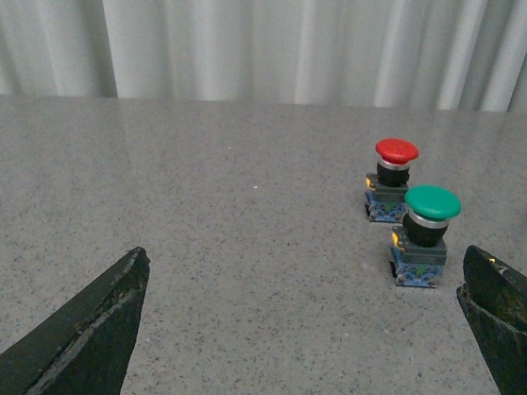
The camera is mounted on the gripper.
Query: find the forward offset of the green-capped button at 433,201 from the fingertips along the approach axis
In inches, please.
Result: Looks like 5.7 inches.
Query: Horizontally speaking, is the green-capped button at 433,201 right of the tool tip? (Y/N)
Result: Y
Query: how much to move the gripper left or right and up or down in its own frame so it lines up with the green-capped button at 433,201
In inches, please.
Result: It's 4.3 inches to the right and 3.2 inches down in the gripper's frame.
